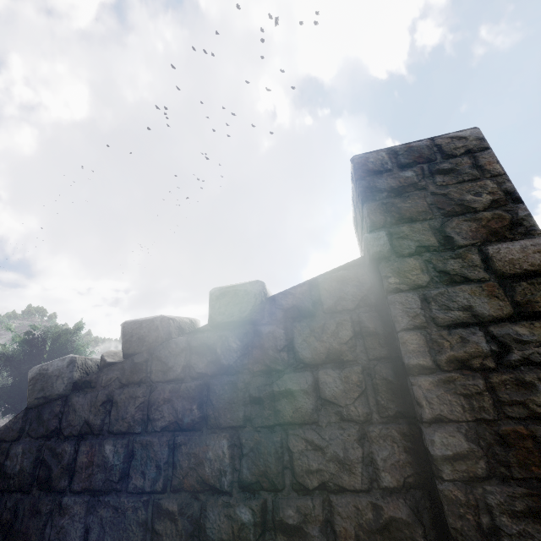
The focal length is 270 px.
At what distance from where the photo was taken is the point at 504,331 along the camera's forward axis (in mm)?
2025

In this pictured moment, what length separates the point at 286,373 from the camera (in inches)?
102

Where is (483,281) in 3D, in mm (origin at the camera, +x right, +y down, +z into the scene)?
(1727, 93, 2197)

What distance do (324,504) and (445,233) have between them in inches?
97.3

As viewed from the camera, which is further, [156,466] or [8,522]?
[8,522]

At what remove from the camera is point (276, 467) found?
2311 mm

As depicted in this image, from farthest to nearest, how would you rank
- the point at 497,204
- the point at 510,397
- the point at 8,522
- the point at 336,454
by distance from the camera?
the point at 8,522
the point at 497,204
the point at 336,454
the point at 510,397

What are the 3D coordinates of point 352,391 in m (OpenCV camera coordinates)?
(0.72, 1.07, 2.38)

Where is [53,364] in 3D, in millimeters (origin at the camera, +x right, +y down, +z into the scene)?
(-2657, 1155, 3314)

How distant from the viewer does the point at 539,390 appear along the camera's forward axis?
184 cm

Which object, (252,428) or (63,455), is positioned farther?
(63,455)

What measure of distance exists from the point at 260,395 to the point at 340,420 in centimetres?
74

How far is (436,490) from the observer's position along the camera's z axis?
76.3 inches

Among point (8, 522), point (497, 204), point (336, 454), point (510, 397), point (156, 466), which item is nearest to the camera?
point (510, 397)

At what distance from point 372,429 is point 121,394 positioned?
260 centimetres

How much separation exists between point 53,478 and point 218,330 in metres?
2.27

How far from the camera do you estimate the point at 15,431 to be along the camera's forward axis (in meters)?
3.16

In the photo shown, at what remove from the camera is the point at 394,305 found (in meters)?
2.31

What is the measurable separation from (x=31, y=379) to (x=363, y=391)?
3877 mm

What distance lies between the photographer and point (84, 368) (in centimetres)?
340

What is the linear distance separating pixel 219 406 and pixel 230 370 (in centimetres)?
34

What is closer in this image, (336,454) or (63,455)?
(336,454)

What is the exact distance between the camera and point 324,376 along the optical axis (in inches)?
98.0
